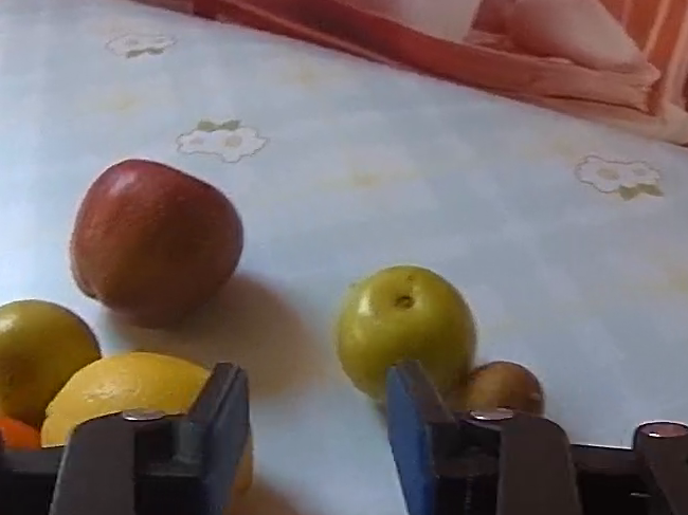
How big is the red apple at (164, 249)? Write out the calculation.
Real size ~ 6.2 cm
Edges: (79, 207), (227, 281)
Size in the image = sqrt((227 - 79)**2 + (281 - 207)**2) = 165 px
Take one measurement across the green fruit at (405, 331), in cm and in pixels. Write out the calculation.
Real size ~ 4.6 cm
Edges: (336, 337), (474, 326)
Size in the image = sqrt((474 - 336)**2 + (337 - 326)**2) = 138 px
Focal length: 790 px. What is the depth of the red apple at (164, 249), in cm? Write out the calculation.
Depth = focal length * real size / size in the image = 790 * 6.2 / 165 = 29.7 cm
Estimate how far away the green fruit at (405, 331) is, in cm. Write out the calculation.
Depth = focal length * real size / size in the image = 790 * 4.6 / 138 = 26.3 cm
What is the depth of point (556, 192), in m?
0.36
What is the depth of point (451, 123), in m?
0.41
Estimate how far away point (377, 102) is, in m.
0.43
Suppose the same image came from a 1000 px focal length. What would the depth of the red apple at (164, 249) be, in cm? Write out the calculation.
Depth = focal length * real size / size in the image = 1000 * 6.2 / 165 = 37.6 cm
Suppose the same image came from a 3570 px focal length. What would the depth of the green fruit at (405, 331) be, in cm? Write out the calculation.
Depth = focal length * real size / size in the image = 3570 * 4.6 / 138 = 119.0 cm
